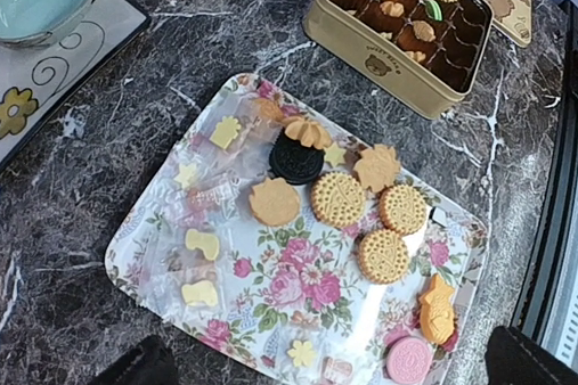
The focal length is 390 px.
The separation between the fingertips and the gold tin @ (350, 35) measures 323 millimetres.
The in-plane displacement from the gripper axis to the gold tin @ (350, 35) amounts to 21 millimetres to the right and 39 millimetres up.
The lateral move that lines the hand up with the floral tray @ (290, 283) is 31 millimetres to the left.
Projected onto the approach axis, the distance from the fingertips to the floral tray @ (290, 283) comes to 167 millimetres.
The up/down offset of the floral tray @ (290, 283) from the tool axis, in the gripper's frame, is 129 millimetres down.
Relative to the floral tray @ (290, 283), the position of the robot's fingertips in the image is lower.
